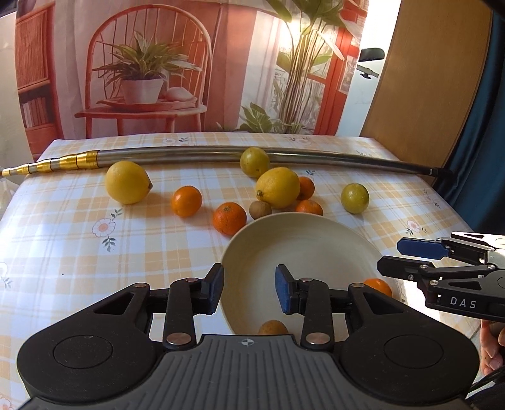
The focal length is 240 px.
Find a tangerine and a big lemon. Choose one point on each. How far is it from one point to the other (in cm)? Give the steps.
Tangerine: at (186, 200), depth: about 27.2 cm
Big lemon: at (277, 187), depth: about 29.3 cm
Offset across the image: about 11.1 cm
Depth offset = 29.3 - 27.2 = 2.1 cm
Distance = sqrt(offset across the image^2 + depth offset^2) = sqrt(11.1^2 + 2.1^2) = 11.3 cm
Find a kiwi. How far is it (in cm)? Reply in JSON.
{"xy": [258, 209], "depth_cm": 29.2}
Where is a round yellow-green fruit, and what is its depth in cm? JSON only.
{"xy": [355, 198], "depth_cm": 32.8}
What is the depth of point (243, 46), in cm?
59.5
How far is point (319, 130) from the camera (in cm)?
83.1
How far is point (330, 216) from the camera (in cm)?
33.6
